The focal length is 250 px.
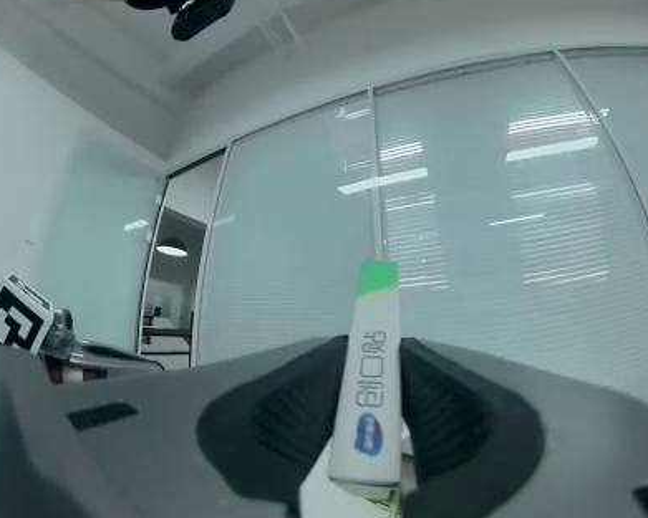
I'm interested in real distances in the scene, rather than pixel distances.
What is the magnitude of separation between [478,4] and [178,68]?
113.35 inches

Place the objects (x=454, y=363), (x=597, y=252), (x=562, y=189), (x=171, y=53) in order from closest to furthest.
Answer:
(x=454, y=363), (x=597, y=252), (x=562, y=189), (x=171, y=53)

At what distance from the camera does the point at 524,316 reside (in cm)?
68.9

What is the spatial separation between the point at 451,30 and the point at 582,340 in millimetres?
1812

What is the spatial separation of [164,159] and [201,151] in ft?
2.169

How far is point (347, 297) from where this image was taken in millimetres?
1033

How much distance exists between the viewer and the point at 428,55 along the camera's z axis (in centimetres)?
106.7

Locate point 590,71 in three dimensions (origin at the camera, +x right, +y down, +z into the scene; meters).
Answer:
(1.309, -0.888, 0.569)

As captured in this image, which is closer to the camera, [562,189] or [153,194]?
[562,189]

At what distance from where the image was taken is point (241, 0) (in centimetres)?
141.9

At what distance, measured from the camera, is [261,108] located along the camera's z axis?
167.9cm

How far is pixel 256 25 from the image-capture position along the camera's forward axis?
164.1 centimetres

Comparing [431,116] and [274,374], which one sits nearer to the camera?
[274,374]

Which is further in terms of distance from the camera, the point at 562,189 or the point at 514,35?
the point at 514,35

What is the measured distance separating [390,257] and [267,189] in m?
0.836

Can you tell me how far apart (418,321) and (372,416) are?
86.5 centimetres

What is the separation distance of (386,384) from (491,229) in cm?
92.1

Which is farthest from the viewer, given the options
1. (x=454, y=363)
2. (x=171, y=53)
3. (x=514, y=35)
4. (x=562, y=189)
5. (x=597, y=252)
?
(x=171, y=53)

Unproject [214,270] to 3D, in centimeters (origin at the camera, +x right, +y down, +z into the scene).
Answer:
(-64.7, 8.0, 148.6)

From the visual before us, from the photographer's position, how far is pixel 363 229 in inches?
41.59

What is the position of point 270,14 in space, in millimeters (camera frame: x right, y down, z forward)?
(-570, -2030, 1530)

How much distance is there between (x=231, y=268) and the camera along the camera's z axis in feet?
4.641

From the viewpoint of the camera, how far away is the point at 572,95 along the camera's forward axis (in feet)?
2.078
